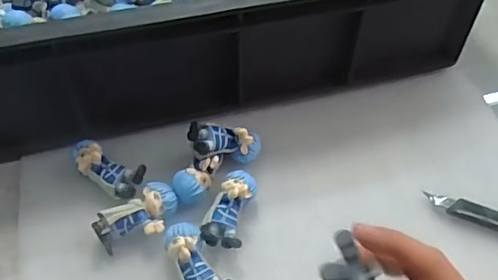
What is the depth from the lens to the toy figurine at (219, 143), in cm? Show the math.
Edge pixels: (186, 136), (261, 145)
True size across the view ≈ 5.9 cm
Size in the image = √((261 - 186)² + (145 - 136)²) = 76 px
Focal length ≈ 510 px
Distance from the camera = focal length · true size / size in the image = 510 · 5.9 / 76 = 39.6 cm
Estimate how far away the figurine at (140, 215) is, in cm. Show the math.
Edge pixels: (100, 239), (176, 194)
True size across the view ≈ 6.5 cm
Size in the image = √((176 - 100)² + (239 - 194)²) = 88 px
Distance from the camera = focal length · true size / size in the image = 510 · 6.5 / 88 = 37.7 cm
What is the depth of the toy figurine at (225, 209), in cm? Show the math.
Edge pixels: (237, 170), (216, 245)
True size across the view ≈ 5.9 cm
Size in the image = √((237 - 216)² + (245 - 170)²) = 78 px
Distance from the camera = focal length · true size / size in the image = 510 · 5.9 / 78 = 38.6 cm
